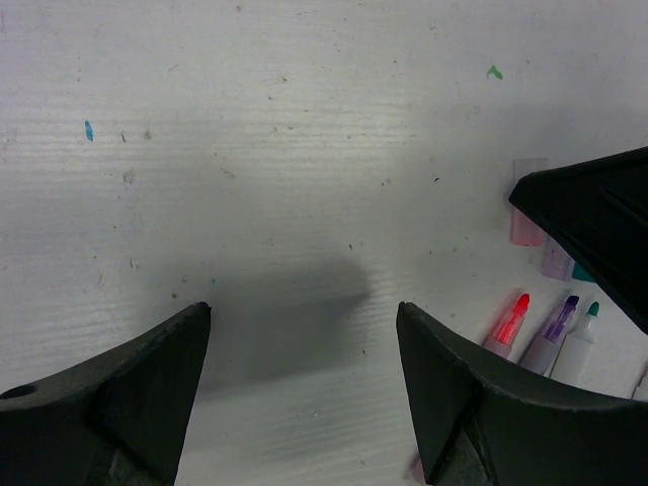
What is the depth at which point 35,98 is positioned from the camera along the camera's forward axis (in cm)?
12.7

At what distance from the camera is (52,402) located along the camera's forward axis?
6.5cm

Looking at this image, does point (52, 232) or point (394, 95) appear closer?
point (52, 232)

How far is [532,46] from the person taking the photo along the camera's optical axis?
17.0cm

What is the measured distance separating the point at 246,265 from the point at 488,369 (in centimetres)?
9.6

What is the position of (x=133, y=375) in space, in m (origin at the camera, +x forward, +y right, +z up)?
(0.087, -0.044, -0.029)

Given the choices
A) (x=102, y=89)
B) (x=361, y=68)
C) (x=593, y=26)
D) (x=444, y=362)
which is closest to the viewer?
(x=444, y=362)

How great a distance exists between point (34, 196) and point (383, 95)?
130mm

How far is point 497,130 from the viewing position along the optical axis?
17.2cm

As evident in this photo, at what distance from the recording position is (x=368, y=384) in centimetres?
17.5

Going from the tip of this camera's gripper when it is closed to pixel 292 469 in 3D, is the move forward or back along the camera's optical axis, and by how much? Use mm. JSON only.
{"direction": "forward", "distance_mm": 23}

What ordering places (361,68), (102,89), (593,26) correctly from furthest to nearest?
(593,26), (361,68), (102,89)

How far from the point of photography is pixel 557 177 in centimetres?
15.3

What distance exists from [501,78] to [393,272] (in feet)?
0.314

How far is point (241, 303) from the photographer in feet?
0.508

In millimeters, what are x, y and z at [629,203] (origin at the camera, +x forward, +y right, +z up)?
(132, 101, 15)

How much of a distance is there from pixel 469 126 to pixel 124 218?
0.466 feet

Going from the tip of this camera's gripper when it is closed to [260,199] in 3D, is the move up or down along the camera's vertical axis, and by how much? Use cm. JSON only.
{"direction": "up", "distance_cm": 4.2}

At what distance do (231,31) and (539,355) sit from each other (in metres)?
0.194

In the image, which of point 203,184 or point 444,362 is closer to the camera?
point 444,362

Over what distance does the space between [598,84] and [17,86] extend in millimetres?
233

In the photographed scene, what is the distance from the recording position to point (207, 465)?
0.161 m

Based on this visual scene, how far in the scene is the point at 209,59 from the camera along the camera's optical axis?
138 mm

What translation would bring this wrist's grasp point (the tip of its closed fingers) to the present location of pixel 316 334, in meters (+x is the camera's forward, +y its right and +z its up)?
(0.017, 0.002, -0.012)

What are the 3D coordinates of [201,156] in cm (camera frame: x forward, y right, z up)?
(14.3, -4.7, 3.3)

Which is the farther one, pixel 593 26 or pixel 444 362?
pixel 593 26

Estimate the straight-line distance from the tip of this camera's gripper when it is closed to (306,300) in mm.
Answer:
13
